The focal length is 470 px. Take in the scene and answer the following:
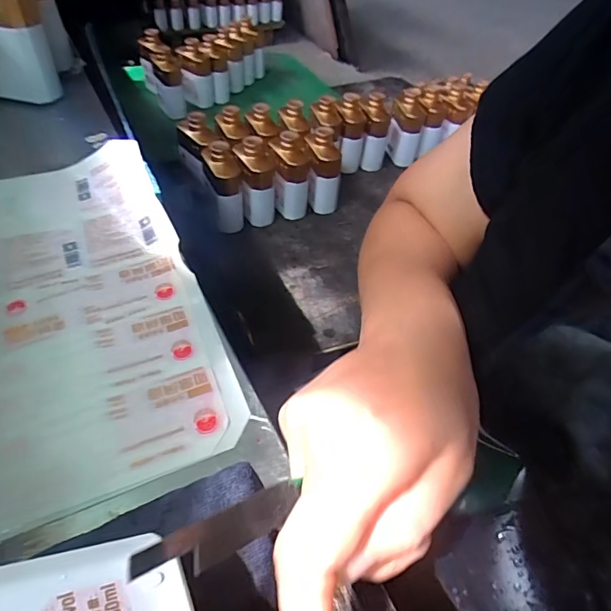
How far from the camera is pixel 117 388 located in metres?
0.35

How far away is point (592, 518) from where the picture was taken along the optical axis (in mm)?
181

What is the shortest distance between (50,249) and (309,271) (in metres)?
0.53

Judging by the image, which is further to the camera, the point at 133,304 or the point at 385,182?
the point at 385,182

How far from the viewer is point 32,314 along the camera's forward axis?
39.9 cm

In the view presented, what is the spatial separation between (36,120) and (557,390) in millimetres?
679

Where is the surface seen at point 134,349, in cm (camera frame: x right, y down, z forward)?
(-13.8, 3.6, 37.9)

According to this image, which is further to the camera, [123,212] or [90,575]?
[123,212]

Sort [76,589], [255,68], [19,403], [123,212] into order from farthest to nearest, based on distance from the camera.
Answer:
[255,68], [123,212], [19,403], [76,589]

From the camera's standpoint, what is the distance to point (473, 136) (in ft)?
0.91

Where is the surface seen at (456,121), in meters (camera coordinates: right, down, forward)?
(0.374, -0.456, 1.158)

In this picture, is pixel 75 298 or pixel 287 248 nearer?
pixel 75 298

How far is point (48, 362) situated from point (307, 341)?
1.568 ft

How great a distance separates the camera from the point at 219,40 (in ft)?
4.51

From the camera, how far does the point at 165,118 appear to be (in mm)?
1439

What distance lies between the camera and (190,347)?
38.0cm

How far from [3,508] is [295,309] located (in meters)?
0.59

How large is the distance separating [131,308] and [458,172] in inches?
11.19

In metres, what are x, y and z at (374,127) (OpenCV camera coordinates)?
(0.163, -0.418, 1.100)

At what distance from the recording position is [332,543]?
13.8cm

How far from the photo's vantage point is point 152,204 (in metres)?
0.46

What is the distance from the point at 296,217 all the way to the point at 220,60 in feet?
2.17

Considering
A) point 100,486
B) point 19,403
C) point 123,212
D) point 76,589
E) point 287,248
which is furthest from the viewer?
point 287,248
